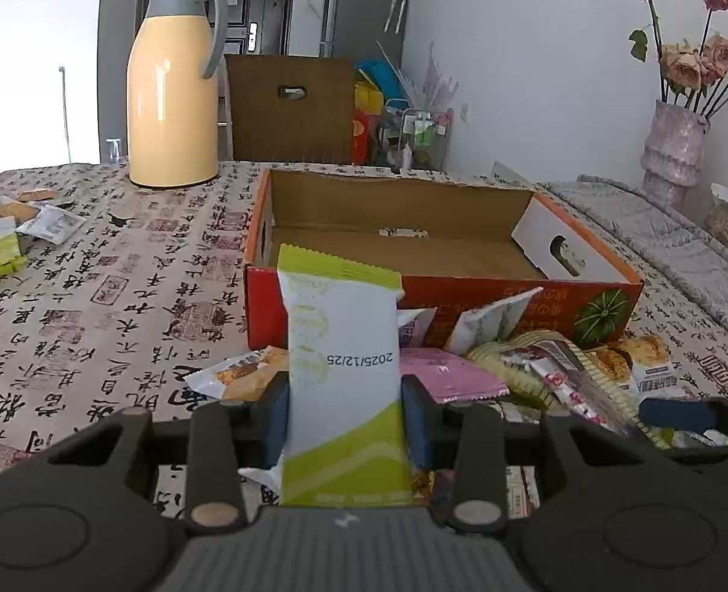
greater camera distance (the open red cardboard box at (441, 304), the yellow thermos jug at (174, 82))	The yellow thermos jug.
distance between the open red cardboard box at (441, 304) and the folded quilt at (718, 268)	23in.
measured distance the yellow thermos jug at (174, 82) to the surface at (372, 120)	84in.
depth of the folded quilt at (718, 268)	22in.
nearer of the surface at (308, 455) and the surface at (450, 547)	The surface at (450, 547).
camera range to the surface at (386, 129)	91in.
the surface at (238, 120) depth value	44in.
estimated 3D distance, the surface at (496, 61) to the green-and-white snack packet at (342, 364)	73in.
